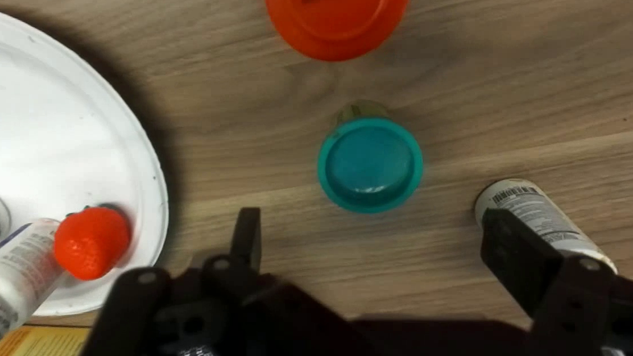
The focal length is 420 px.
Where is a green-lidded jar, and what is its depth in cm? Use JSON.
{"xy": [371, 165], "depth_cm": 20.8}
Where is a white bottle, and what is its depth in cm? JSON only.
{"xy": [538, 214], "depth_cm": 21.7}
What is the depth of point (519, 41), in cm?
22.4
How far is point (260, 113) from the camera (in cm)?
25.2
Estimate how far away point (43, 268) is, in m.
0.26
